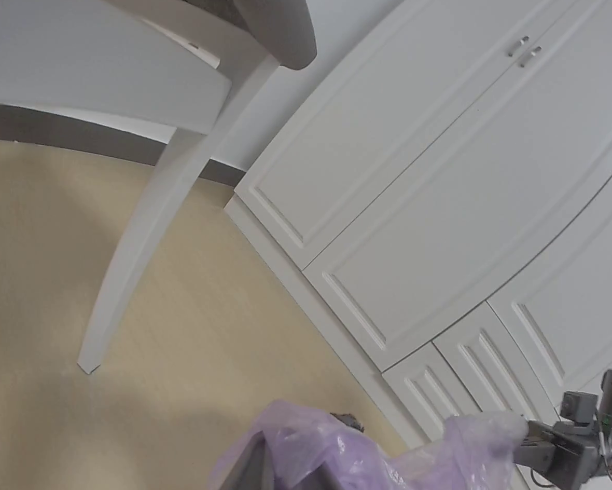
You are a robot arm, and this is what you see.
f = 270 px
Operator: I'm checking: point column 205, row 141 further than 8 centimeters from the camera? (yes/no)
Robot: yes
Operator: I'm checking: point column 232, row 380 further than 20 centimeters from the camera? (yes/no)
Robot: yes
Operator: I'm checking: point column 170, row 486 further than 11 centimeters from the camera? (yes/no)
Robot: yes
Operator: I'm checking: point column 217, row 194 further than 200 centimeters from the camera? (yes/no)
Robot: no
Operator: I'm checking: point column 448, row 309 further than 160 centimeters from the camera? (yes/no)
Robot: no
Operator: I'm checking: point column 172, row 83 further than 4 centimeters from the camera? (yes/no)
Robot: yes
